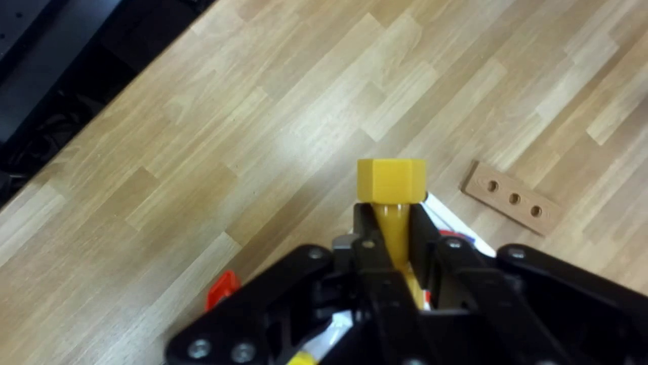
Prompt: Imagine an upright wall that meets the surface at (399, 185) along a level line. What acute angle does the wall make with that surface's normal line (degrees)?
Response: 21°

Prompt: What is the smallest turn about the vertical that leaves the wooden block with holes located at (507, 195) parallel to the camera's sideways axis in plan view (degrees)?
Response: 28°

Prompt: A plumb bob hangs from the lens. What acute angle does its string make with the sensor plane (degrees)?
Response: 82°

